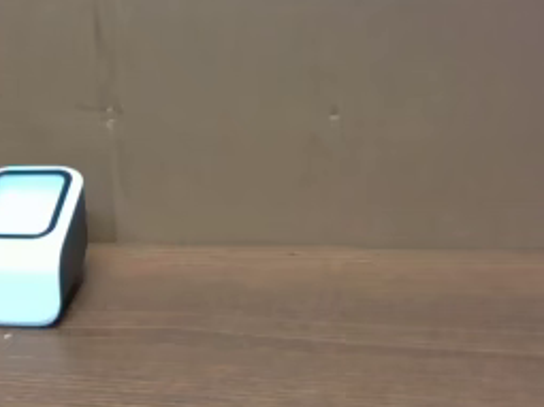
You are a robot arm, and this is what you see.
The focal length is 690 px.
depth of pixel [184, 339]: 19.2 inches
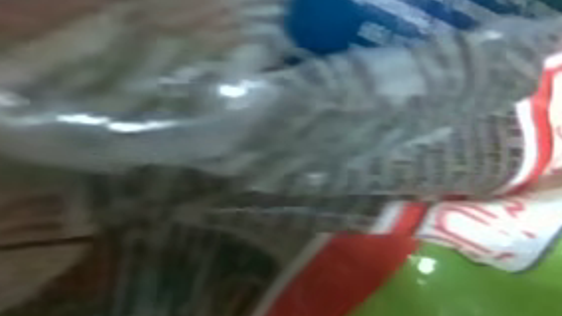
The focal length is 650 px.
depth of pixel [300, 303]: 3.5 inches
